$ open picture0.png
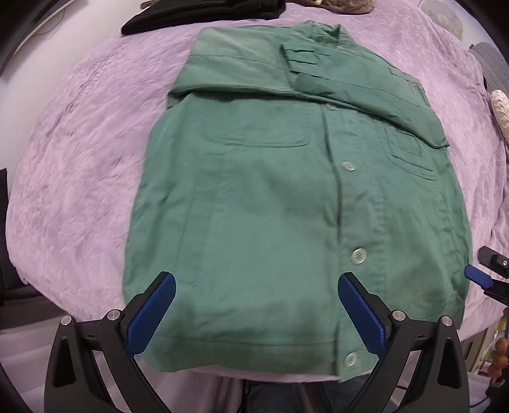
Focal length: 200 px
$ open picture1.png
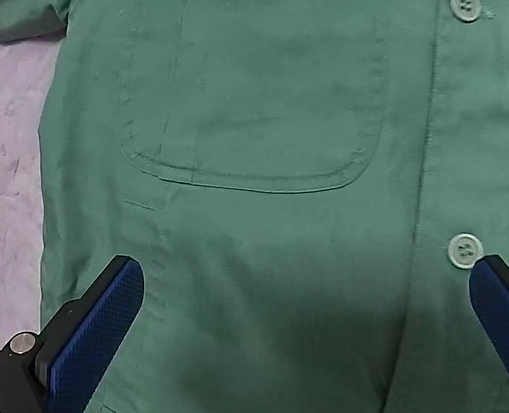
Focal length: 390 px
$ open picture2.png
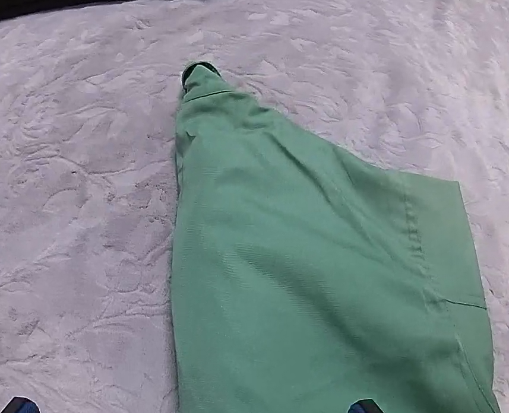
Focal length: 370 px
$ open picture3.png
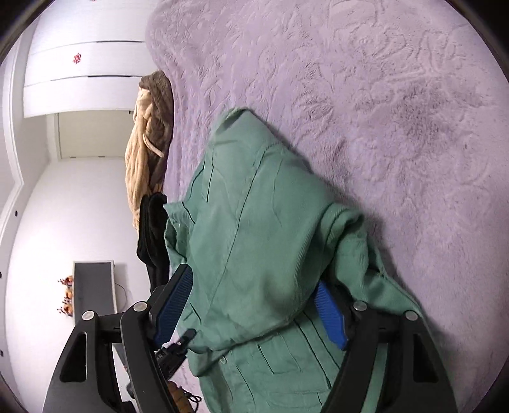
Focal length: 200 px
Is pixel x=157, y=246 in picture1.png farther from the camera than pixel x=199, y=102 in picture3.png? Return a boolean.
False
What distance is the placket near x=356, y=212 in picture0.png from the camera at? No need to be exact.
18 cm
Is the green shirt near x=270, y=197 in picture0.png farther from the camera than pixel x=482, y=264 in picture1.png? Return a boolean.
True
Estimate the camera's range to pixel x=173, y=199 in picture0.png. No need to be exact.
19 cm
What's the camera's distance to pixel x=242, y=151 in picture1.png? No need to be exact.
16 cm
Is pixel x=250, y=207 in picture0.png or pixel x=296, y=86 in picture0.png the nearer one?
Pixel x=250, y=207 in picture0.png
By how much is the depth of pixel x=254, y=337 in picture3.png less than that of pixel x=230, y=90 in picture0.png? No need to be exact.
6 cm
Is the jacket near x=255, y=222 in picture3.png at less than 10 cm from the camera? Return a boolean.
False
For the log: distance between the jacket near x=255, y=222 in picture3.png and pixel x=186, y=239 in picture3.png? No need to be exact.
26 cm
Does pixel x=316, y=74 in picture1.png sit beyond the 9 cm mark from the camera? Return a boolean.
True
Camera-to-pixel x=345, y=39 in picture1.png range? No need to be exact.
15 cm
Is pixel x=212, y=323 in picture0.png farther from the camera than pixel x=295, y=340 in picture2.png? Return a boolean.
False
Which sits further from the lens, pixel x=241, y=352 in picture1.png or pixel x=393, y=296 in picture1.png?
Pixel x=241, y=352 in picture1.png
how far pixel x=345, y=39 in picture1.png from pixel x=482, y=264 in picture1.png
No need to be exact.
10 cm
